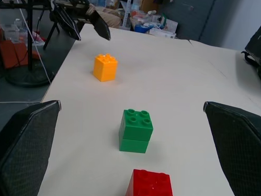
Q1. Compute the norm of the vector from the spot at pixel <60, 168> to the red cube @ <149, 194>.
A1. 96 millimeters.

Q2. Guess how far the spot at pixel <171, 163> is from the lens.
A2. 243 millimeters.

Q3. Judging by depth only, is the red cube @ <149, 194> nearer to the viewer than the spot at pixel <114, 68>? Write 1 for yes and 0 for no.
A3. 1

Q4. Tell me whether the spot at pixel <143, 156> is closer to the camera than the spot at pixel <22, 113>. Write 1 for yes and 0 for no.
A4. 0

